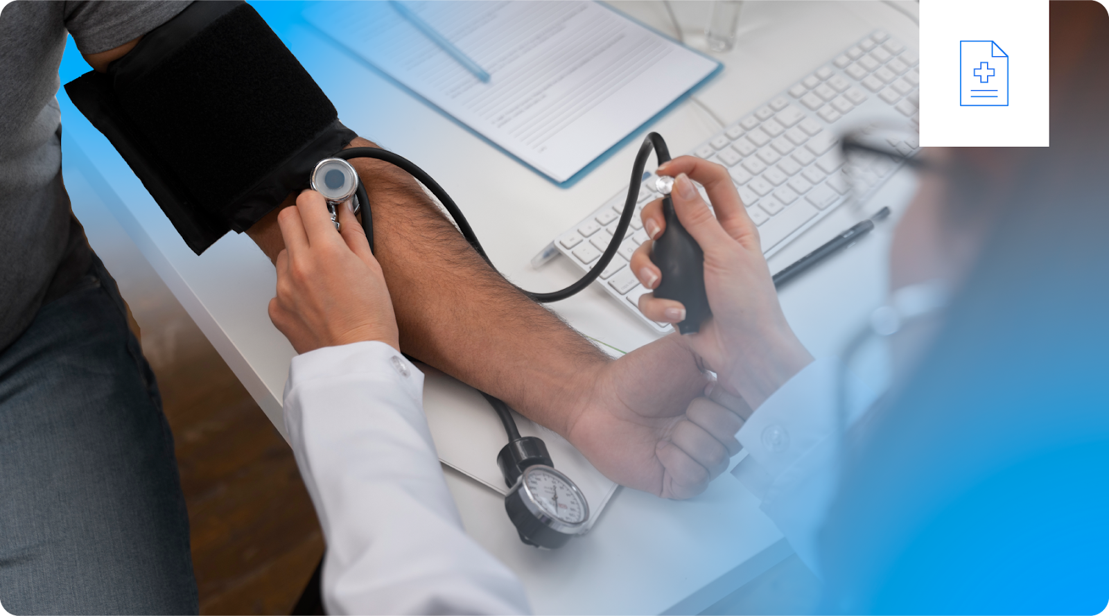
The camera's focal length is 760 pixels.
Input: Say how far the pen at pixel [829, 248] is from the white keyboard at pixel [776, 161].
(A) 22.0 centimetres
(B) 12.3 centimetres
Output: (B) 12.3 centimetres
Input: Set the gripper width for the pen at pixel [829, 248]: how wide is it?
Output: 1.0 centimetres.
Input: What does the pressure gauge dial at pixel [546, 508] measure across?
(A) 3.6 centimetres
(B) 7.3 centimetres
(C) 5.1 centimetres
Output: (C) 5.1 centimetres
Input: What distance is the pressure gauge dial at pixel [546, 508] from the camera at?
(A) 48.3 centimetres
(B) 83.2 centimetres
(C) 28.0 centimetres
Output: (A) 48.3 centimetres
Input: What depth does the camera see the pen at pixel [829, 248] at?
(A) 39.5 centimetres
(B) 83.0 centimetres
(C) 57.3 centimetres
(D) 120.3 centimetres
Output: (C) 57.3 centimetres
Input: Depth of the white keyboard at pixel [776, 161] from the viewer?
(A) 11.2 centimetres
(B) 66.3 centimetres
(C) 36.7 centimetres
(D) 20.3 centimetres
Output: (B) 66.3 centimetres
